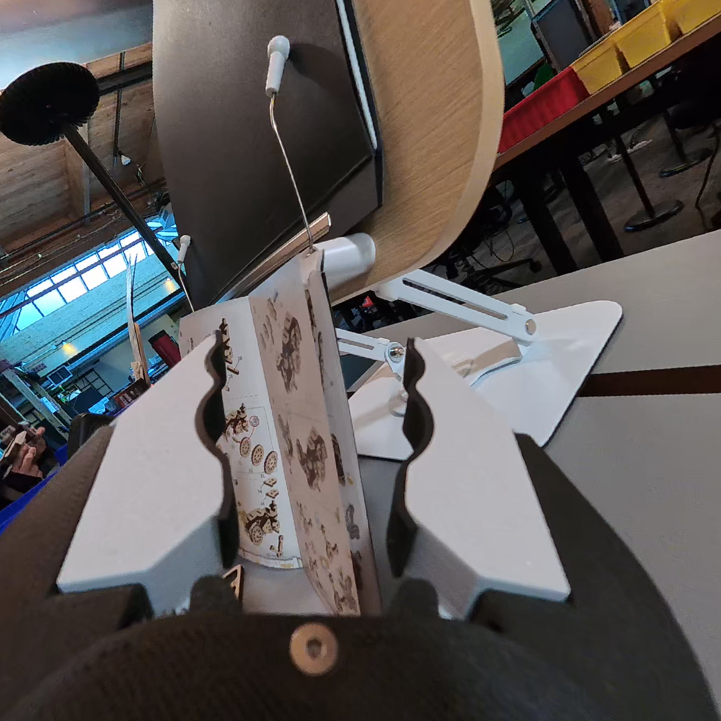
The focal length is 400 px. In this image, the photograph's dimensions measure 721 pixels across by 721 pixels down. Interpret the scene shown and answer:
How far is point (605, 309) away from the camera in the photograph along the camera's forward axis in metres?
0.29

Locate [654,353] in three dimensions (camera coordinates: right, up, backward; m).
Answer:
(0.152, 0.003, -0.232)

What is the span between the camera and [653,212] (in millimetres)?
2302

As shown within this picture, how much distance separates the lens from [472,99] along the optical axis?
0.403 ft

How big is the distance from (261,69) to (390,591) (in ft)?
0.83

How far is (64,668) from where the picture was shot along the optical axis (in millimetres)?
45

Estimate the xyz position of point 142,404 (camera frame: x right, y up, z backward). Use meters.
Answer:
(-0.053, -0.011, -0.091)

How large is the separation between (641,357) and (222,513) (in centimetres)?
24.2

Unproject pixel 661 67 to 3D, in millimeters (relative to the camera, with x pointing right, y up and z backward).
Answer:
(726, 718, -1106)

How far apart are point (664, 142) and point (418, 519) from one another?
4335 millimetres

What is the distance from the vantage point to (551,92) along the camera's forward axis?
4.211 feet

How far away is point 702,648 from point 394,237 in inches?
6.05

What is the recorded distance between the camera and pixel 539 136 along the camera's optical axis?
131.4 centimetres

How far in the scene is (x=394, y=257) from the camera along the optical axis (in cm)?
16.1

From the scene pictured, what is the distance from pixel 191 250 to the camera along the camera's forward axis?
13.41 inches

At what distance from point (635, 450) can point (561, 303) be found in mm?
181

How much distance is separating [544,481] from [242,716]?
0.211 ft

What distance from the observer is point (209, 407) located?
0.09m
